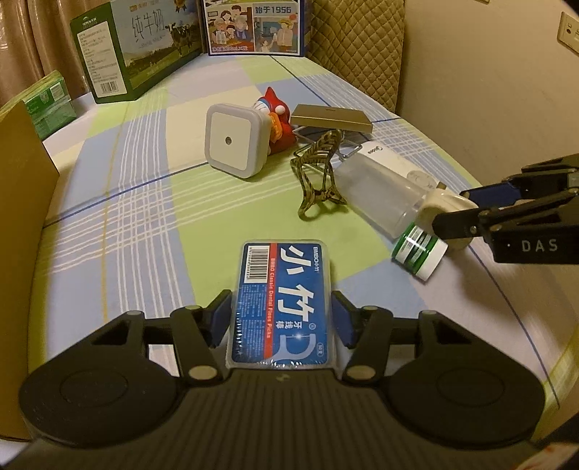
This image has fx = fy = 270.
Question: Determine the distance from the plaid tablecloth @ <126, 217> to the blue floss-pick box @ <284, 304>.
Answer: Estimated: 184 mm.

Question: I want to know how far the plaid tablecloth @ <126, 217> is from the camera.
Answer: I'd say 229 mm.

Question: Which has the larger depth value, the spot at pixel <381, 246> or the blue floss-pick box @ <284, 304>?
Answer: The spot at pixel <381, 246>, I'd say.

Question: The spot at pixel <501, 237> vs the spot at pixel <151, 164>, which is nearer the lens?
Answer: The spot at pixel <501, 237> is closest.

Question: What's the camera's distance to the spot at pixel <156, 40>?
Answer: Around 385 mm.

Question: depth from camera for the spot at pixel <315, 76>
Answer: Looks like 421 mm.

